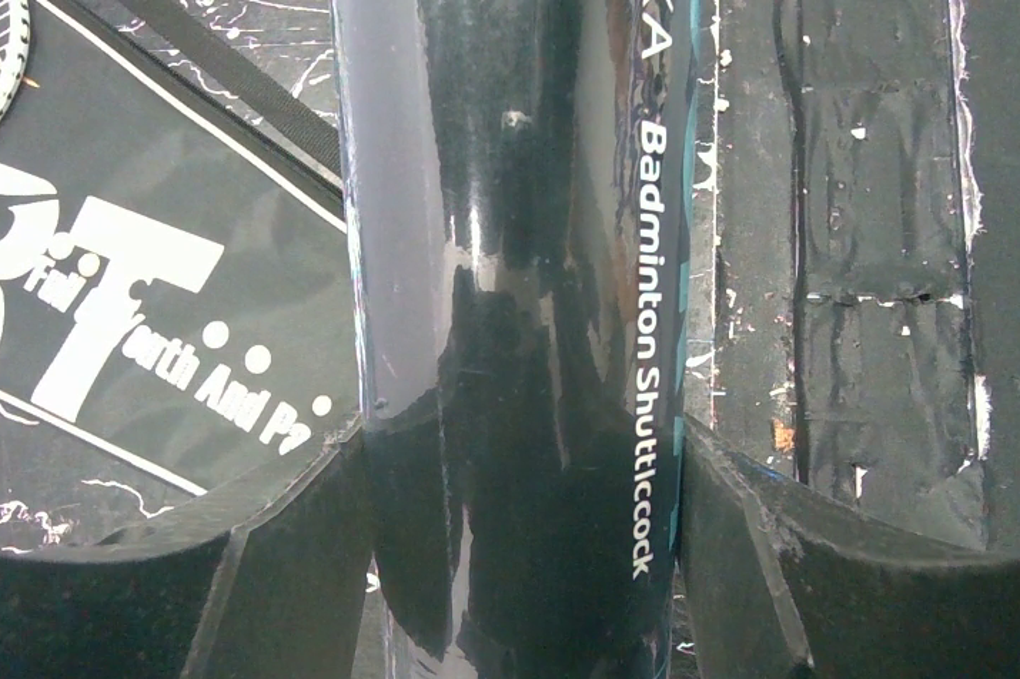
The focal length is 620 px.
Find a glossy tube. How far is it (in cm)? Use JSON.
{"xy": [518, 99], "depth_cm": 8.9}
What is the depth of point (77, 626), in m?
0.050
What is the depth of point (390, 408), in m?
0.106
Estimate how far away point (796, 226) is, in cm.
26.9
